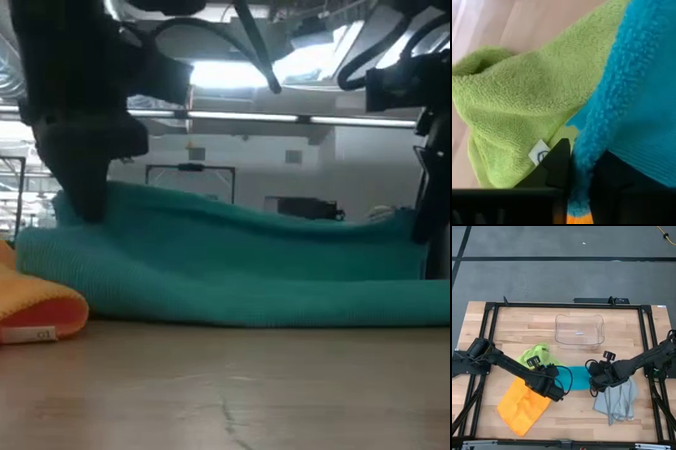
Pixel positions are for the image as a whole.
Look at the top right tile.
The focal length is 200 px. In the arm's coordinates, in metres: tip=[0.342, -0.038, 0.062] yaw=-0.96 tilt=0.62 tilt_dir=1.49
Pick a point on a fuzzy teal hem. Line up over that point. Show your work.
Fuzzy teal hem: at (602, 130)
Going straight down, the gripper lands at: (606, 138)
Offset right in the image: about 0.023 m
Offset up in the image: about 0.012 m
Image right, in the arm's axes = (cos(yaw), sin(yaw)) = (cos(-0.96), sin(-0.96)) = (0.574, -0.819)
Image up, in the arm's axes = (-sin(yaw), cos(yaw)) = (0.819, 0.574)
Move = offset right * image right + offset up * image up = 0.023 * (0.574, -0.819) + 0.012 * (0.819, 0.574) = (0.023, -0.012) m
Goal = tip + move = (0.342, -0.038) + (0.023, -0.012) = (0.365, -0.050) m
Distance to move = sqrt(0.023^2 + (-0.012)^2) = 0.026 m
Lined up before moving (within 0.02 m)? 0.026 >= 0.02, so no
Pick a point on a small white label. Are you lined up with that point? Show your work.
Small white label: at (538, 152)
Going straight down, the gripper lands at: (606, 138)
Offset right in the image: about -0.056 m
Offset up in the image: about -0.013 m
Image right, in the arm's axes = (cos(yaw), sin(yaw)) = (cos(-0.96), sin(-0.96)) = (0.574, -0.819)
Image up, in the arm's axes = (-sin(yaw), cos(yaw)) = (0.819, 0.574)
Move = offset right * image right + offset up * image up = -0.056 * (0.574, -0.819) + (-0.013) * (0.819, 0.574) = (-0.043, 0.038) m
Goal = tip + move = (0.342, -0.038) + (-0.043, 0.038) = (0.299, 0.000) m
Distance to move = sqrt((-0.043)^2 + 0.038^2) = 0.057 m
Lined up (within 0.02 m)? 0.057 >= 0.02, so no
